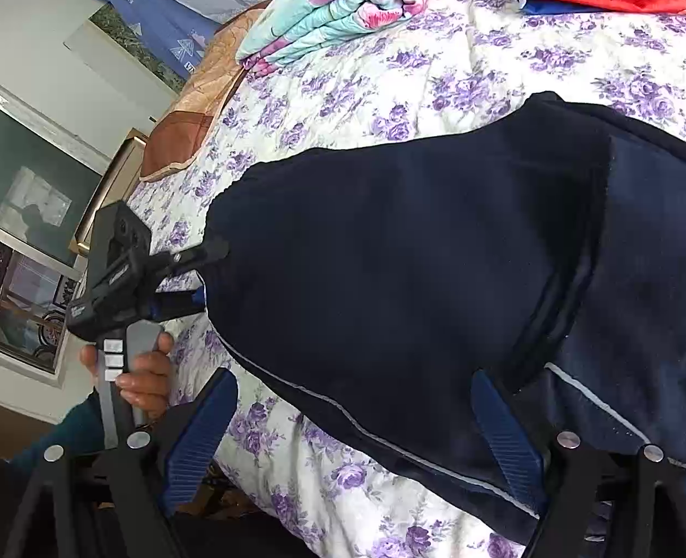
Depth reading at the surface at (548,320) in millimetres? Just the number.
141
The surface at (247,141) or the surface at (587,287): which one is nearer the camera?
surface at (587,287)
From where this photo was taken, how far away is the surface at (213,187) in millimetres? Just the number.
465
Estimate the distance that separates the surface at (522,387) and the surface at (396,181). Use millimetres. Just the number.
150
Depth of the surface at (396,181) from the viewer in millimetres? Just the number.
215
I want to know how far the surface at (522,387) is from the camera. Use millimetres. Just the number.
123
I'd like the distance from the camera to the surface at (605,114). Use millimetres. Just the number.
131
